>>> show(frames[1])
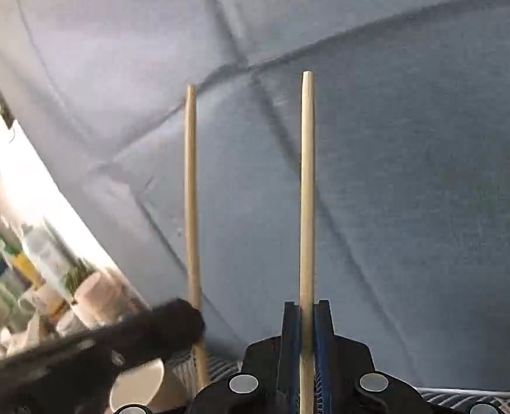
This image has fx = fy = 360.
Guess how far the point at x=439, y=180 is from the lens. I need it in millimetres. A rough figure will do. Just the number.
156
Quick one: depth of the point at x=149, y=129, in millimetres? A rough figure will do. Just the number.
251
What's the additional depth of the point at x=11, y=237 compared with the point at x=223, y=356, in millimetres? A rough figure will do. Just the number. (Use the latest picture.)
282
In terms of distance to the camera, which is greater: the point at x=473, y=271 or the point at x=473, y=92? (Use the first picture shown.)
point at x=473, y=271
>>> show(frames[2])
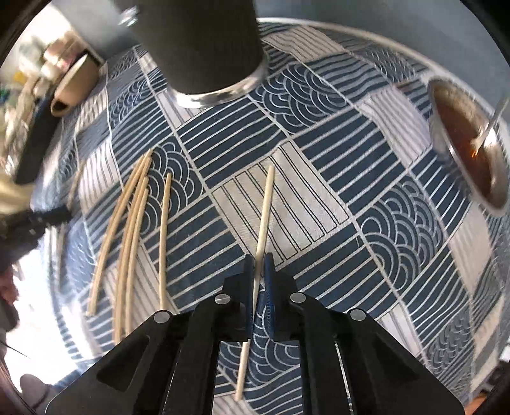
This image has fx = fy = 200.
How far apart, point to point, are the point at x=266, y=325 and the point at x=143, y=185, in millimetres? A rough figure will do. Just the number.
152
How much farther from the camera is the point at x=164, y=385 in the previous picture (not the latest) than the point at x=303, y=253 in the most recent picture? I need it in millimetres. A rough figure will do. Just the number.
270
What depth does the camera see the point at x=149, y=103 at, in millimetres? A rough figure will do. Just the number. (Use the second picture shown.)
176
